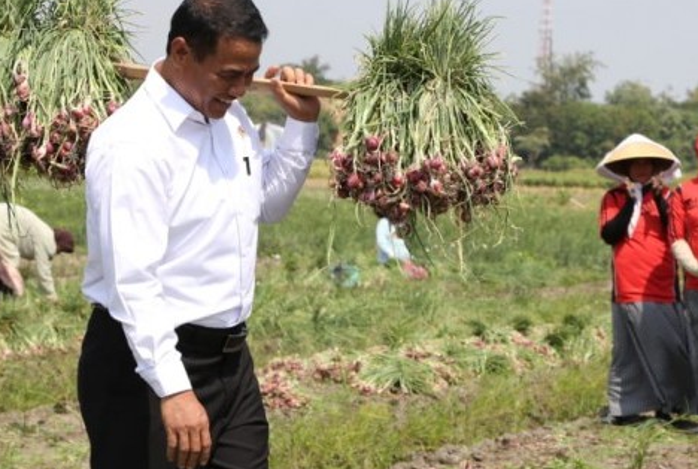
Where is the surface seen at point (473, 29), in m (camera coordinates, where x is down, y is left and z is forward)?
(-0.63, -0.38, 4.41)

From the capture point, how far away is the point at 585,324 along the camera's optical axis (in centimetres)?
1078

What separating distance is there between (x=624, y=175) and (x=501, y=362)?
1956 millimetres

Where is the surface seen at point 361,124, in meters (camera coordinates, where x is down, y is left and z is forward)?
(-0.33, -0.04, 4.30)

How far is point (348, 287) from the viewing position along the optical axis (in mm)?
13639

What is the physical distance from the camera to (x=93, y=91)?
4172 mm

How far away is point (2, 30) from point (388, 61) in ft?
3.78

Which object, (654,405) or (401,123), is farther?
(654,405)

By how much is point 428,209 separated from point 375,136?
0.96ft

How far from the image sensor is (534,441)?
23.5 ft

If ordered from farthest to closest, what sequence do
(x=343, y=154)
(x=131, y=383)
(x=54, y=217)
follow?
(x=54, y=217), (x=343, y=154), (x=131, y=383)

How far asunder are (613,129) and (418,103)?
230ft

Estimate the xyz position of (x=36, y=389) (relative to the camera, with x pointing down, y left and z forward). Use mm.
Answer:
(867, 1755, 8266)

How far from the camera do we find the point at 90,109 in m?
4.13

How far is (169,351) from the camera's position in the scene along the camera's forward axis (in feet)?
10.3

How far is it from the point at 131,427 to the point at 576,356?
7.10 m

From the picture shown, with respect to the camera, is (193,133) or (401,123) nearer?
(193,133)

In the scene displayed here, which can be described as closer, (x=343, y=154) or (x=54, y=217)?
(x=343, y=154)

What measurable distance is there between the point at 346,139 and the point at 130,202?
1294 millimetres

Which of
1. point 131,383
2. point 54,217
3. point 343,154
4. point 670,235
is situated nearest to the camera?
point 131,383

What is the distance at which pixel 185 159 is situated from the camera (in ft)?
10.9

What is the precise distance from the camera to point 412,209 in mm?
4390

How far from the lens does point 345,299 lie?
12045mm
